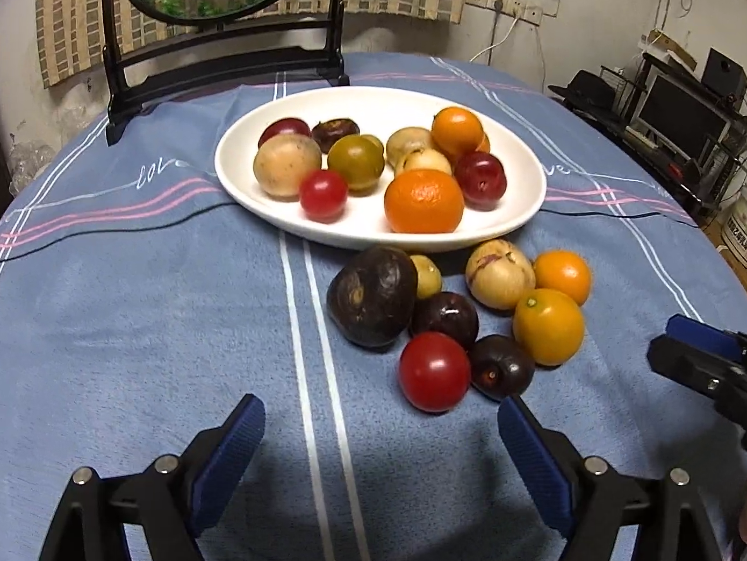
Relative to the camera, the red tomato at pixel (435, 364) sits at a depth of 4.9 inches.
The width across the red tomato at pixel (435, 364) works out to 1.1 inches.
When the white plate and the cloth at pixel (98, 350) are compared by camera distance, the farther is the white plate.
